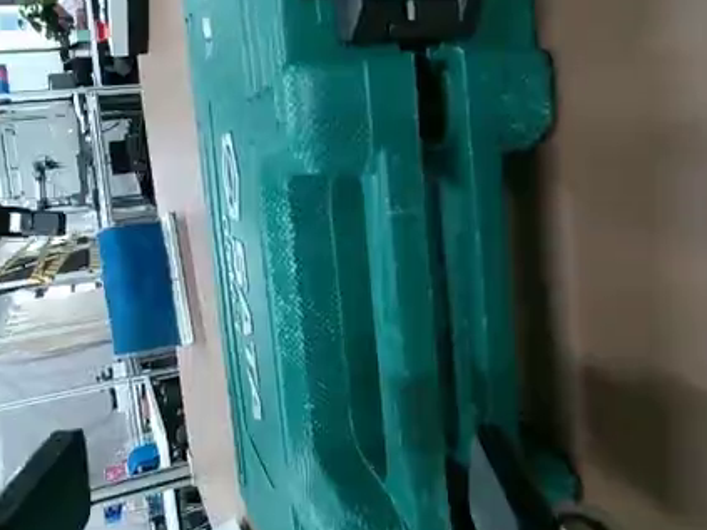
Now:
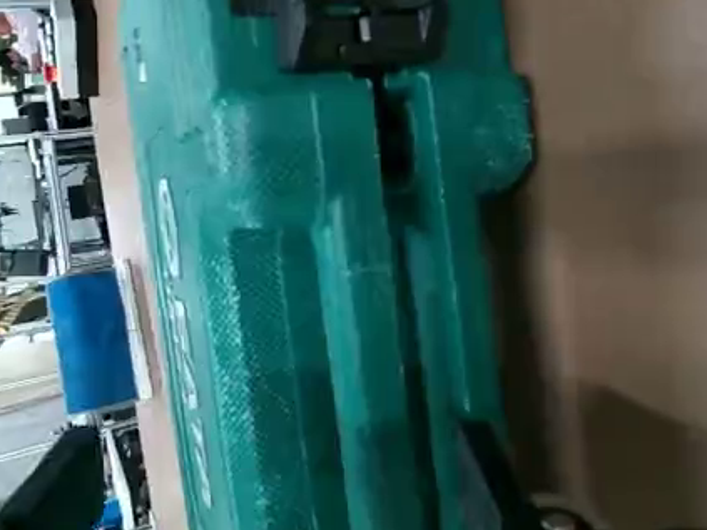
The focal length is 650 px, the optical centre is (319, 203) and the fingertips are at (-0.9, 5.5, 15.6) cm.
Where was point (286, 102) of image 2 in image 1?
[343, 70]
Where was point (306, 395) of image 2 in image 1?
[349, 318]
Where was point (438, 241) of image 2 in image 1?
[466, 190]
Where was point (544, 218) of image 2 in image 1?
[558, 174]
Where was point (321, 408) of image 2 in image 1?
[361, 328]
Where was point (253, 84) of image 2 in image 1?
[316, 54]
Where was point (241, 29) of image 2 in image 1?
[308, 8]
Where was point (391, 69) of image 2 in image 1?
[432, 43]
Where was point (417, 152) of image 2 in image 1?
[451, 115]
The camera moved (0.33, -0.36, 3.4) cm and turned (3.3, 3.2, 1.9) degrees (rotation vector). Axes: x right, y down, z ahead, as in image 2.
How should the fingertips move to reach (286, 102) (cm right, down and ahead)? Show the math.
Same point in image 1: (343, 70)
Lens distortion: small
Without the rotation = (343, 70) rotated by (-3.3, -3.2, -1.9) degrees = (303, 109)
Disparity in x = 303 - 286 = 17 px
Pixels from centre = 303 - 319 = -16 px
Depth = (focal length * move right - pixels from centre * move ahead) / disparity = (650 * 0.33 - (-16) * 3.4) / 17 = (214.5 - (-54.4)) / 17 = 268.9 / 17 = 15.8 cm
Right of the camera = (x - centre x) * depth / focal length = (286 - 319) * 15.8 / 650 = -0.8 cm
Down from the camera = (y - centre y) * depth / focal length = (102 - 203) * 15.8 / 650 = -2.5 cm
From the fingertips = (right, down, depth) - fingertips = (-0.8, -2.5, 15.8) - (-0.9, 5.5, 15.6) = (0.1, -8.0, 0.2) cm
Between the fingers? no
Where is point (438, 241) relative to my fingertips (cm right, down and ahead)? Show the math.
Same point in image 1: (466, 190)
Lens distortion: small
Without the rotation = (466, 190) rotated by (-3.3, -3.2, -1.9) degrees = (428, 223)
Disparity in y = 223 - 241 = -18 px
Pixels from centre = 223 - 203 = 20 px
Depth = (focal length * move down - pixels from centre * move ahead) / disparity = (650 * (-0.36) - 20 * 3.4) / (-18) = (-234 - 68) / (-18) = -302 / (-18) = 16.8 cm
Right of the camera = (x - centre x) * depth / focal length = (438 - 319) * 16.8 / 650 = 3.1 cm
Down from the camera = (y - centre y) * depth / focal length = (241 - 203) * 16.8 / 650 = 1.0 cm
From the fingertips = (right, down, depth) - fingertips = (3.1, 1.0, 16.8) - (-0.9, 5.5, 15.6) = (4.0, -4.5, 1.2) cm
Between the fingers? no
